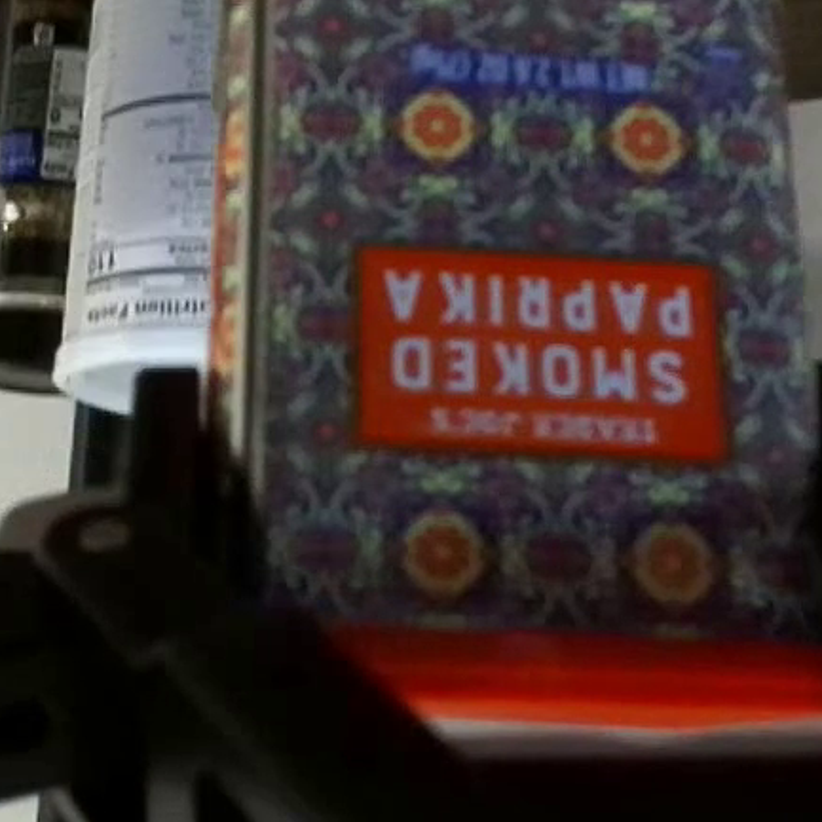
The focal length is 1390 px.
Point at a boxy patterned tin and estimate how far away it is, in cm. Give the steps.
Position in the image: (517, 384)
Edges: (215, 282), (800, 301)
Size in pixels = √((800 - 215)² + (301 - 282)²) = 585 px
Real size ≈ 5.8 cm
Depth = focal length × real size / size in pixels = 1390 × 5.8 / 585 = 13.8 cm
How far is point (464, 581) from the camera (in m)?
0.126
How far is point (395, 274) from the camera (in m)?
0.134
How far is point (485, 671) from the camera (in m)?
0.122
